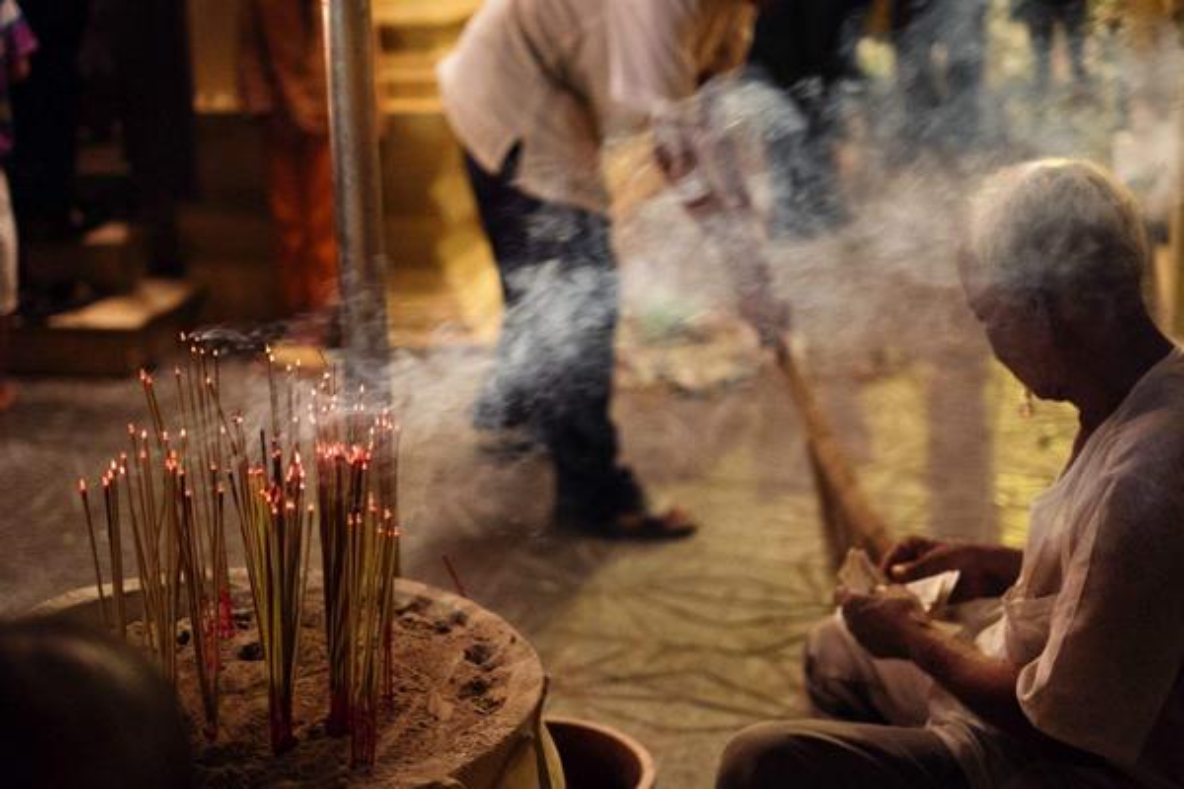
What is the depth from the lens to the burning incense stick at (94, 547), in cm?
255.9
